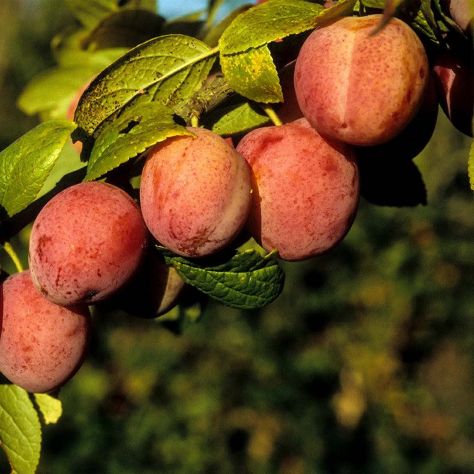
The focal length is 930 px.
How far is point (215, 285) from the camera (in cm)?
30.7
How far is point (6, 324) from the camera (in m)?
0.312
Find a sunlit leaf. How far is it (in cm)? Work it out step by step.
Location: (145, 78)
Opposite edges: (74, 115), (209, 48)
Size in pixels = sqrt((209 - 74)^2 + (115 - 48)^2) = 151 px
True size ≈ 5.2 cm
Distance from the camera = focal length * true size / size in pixels = 930 * 5.2 / 151 = 32.0 cm
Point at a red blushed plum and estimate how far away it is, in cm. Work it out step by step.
Location: (299, 190)
Opposite edges: (287, 125), (312, 256)
Size in pixels = sqrt((312 - 287)^2 + (256 - 125)^2) = 133 px
True size ≈ 4.3 cm
Distance from the camera = focal length * true size / size in pixels = 930 * 4.3 / 133 = 30.1 cm
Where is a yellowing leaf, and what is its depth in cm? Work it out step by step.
Location: (48, 407)
Opposite edges: (39, 393), (57, 420)
Size in pixels = sqrt((57 - 39)^2 + (420 - 393)^2) = 32 px
True size ≈ 1.2 cm
Distance from the camera = focal length * true size / size in pixels = 930 * 1.2 / 32 = 34.9 cm
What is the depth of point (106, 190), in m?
0.294
